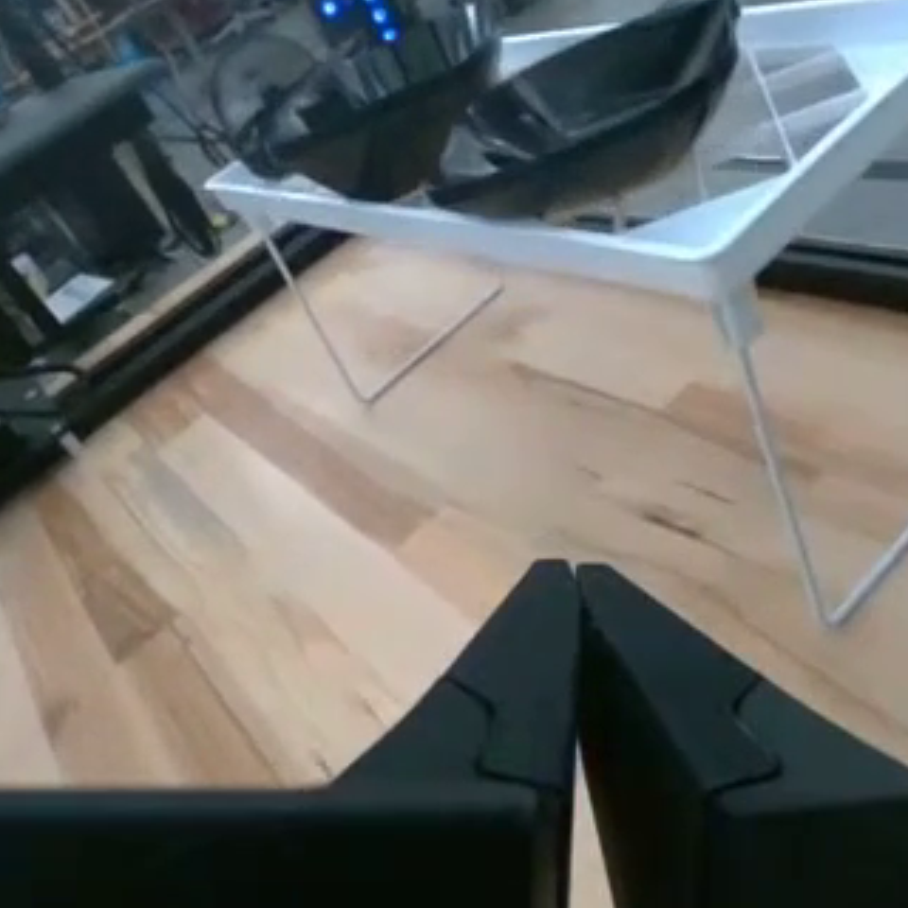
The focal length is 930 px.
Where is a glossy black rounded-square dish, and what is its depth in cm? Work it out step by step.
Location: (526, 165)
Endpoints: (430, 191), (735, 60)
Apparent size = √((735 - 430)² + (191 - 60)²) = 332 px
Physical size ≈ 9.2 cm
Depth = focal length · physical size / apparent size = 930 · 9.2 / 332 = 25.8 cm
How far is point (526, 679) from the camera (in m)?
0.07
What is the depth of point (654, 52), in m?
0.29
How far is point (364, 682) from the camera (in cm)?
37.1
